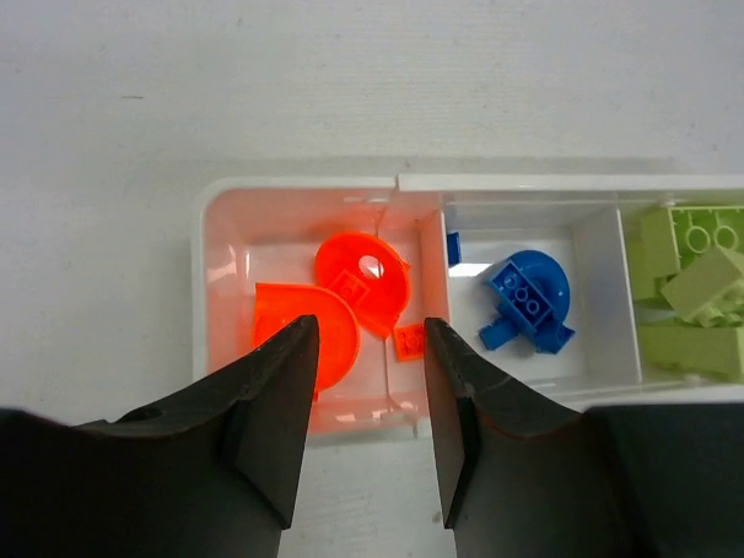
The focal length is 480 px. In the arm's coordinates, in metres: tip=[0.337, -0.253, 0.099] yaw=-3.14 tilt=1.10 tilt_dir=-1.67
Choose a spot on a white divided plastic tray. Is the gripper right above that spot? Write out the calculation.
White divided plastic tray: pixel (260, 231)
Spot straight below the gripper: (354, 341)
Gap right in the image ≈ -0.044 m
Gap up in the image ≈ 0.050 m
Image right, in the arm's axes = (cos(yaw), sin(yaw)) = (cos(-3.14), sin(-3.14)) = (-1.000, -0.002)
Image up, in the arm's axes = (-sin(yaw), cos(yaw)) = (0.002, -1.000)
Move = gap right × image right + gap up × image up = -0.044 × (-1.000, -0.002) + 0.050 × (0.002, -1.000) = (0.044, -0.050) m
Goal = tip + move = (0.337, -0.253) + (0.044, -0.050) = (0.381, -0.303) m
Distance to move = √(0.044² + (-0.050)²) = 0.067 m
Lined up (within 0.02 m)? 0.067 ≥ 0.02, so no
